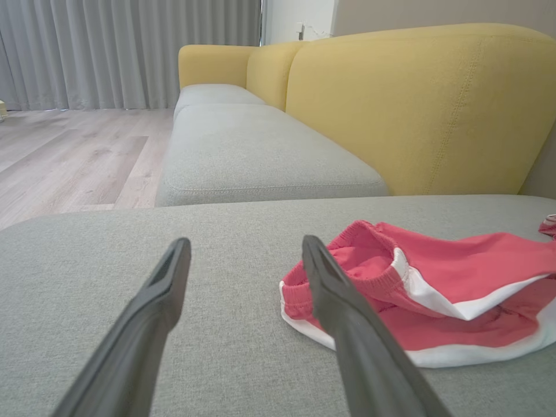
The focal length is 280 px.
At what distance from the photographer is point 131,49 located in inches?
120.80

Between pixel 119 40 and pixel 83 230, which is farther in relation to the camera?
pixel 119 40

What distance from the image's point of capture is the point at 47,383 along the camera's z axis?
17.6 centimetres

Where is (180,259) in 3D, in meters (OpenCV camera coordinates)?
(-0.032, 0.017, 0.089)

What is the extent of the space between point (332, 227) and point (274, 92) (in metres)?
1.552

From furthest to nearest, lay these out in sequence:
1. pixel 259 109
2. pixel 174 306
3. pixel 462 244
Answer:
1. pixel 259 109
2. pixel 462 244
3. pixel 174 306

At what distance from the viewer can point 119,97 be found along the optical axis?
324.3cm

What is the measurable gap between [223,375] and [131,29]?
12.589 feet

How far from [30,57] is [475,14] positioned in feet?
13.105

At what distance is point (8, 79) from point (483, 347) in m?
4.405

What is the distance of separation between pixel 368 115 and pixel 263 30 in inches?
113.69

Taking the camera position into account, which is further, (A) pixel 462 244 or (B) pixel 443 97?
(B) pixel 443 97

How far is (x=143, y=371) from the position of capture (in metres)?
0.059

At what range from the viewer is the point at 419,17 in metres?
1.114

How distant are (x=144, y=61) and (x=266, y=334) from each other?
378.8 cm

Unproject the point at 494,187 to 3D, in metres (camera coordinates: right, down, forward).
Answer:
(0.519, -0.049, 0.730)

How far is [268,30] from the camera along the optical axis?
9.876ft

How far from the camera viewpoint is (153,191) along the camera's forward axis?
1.328m

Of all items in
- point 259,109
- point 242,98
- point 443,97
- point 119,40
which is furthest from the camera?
point 119,40

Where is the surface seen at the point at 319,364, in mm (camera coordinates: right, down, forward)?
(32, 121, 217)

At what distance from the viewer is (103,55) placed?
118.73 inches

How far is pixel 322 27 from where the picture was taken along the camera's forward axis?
186.0 centimetres

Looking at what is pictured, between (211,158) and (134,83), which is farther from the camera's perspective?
(134,83)
